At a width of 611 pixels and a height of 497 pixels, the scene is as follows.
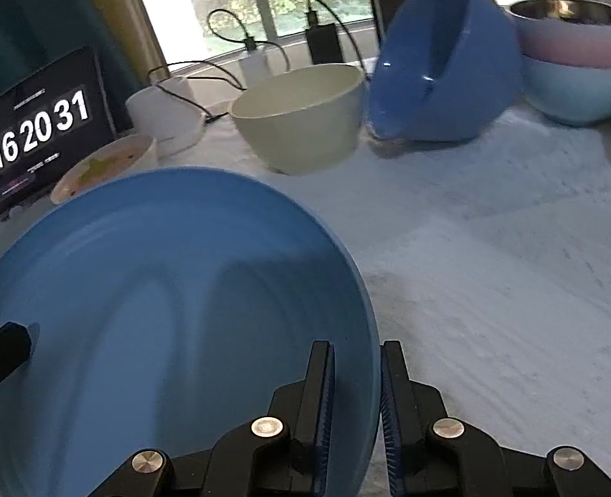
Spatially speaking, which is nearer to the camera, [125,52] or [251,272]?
[251,272]

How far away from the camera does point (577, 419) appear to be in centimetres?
12.6

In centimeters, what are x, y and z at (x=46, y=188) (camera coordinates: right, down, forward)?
(-37.7, -8.5, 47.6)

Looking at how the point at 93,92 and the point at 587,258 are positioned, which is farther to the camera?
the point at 93,92

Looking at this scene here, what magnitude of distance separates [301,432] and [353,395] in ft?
0.129

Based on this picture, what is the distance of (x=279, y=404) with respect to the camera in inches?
3.48

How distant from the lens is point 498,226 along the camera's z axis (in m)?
0.223

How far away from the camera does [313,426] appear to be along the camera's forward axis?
0.079 m

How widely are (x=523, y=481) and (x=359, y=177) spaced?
267mm

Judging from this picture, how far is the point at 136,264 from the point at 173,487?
12.7cm

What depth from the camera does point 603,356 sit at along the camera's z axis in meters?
0.140

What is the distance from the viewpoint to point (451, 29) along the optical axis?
30.3 centimetres

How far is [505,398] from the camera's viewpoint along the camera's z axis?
147 millimetres

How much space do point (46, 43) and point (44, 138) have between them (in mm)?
148

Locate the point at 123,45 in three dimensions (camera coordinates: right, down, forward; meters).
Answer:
(-0.261, -0.276, 0.452)

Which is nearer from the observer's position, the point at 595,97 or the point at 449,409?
the point at 449,409

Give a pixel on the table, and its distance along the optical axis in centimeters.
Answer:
(583,310), 16.1 centimeters

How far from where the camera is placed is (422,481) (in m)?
0.064
